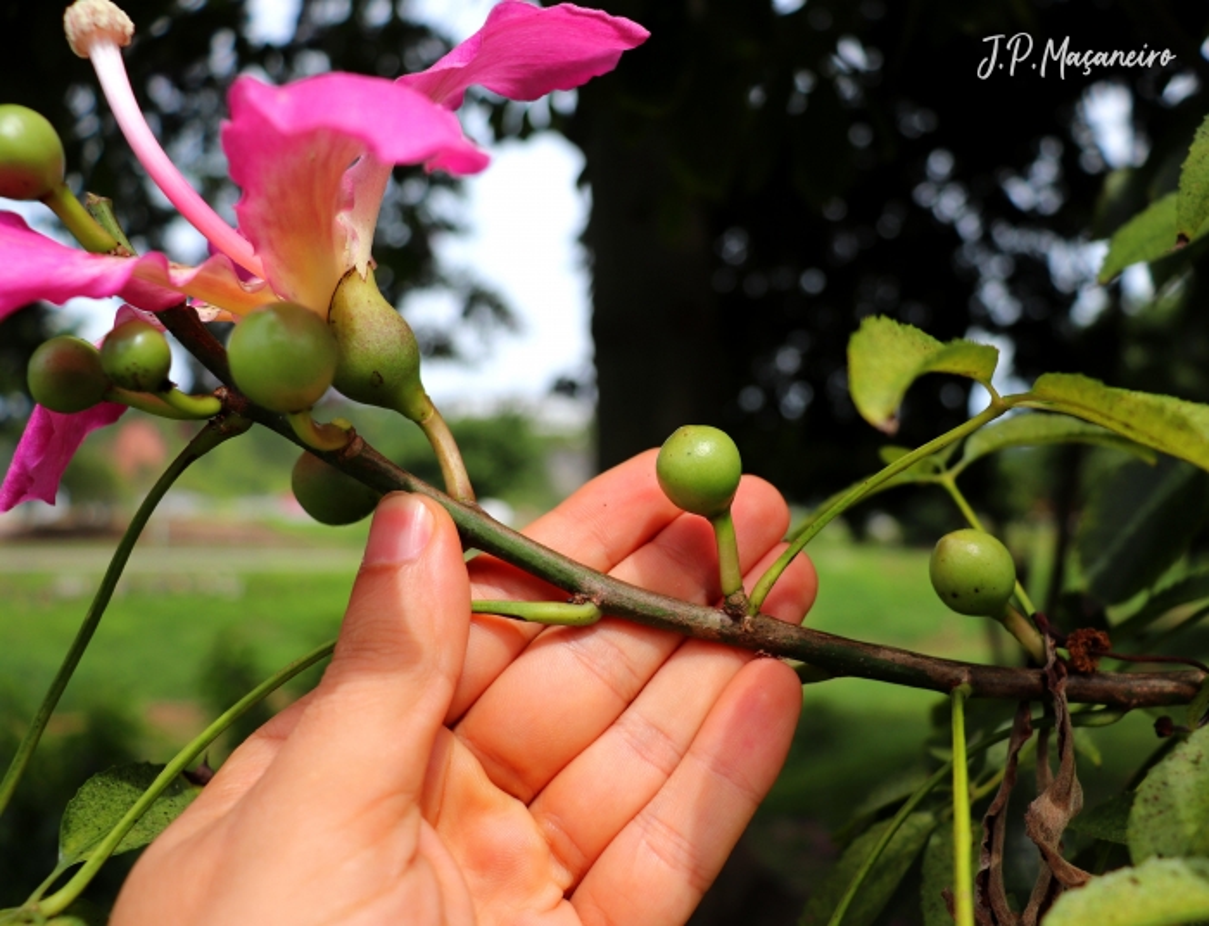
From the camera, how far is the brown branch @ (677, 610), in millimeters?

About 312 mm.

